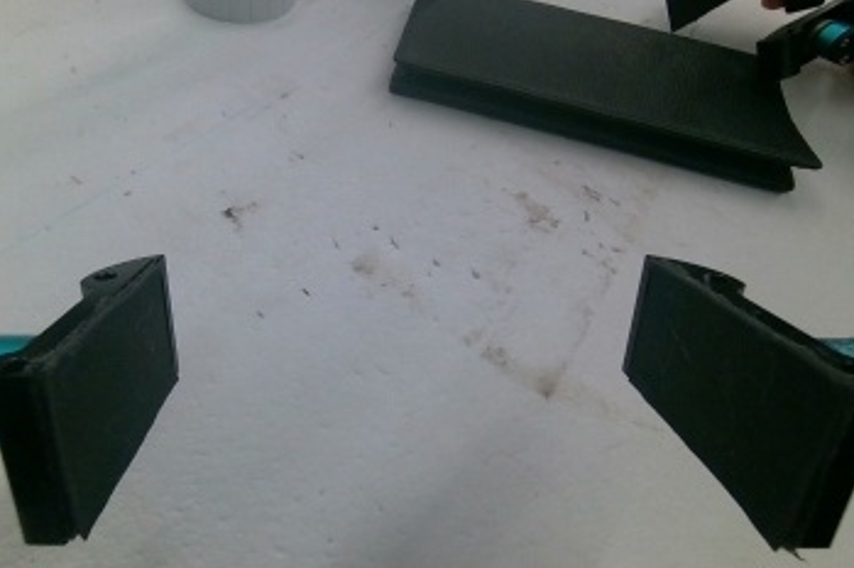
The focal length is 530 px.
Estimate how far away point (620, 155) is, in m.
0.24
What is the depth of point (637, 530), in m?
0.14
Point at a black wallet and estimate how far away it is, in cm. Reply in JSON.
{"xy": [659, 96], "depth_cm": 23.9}
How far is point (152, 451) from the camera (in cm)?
13.5
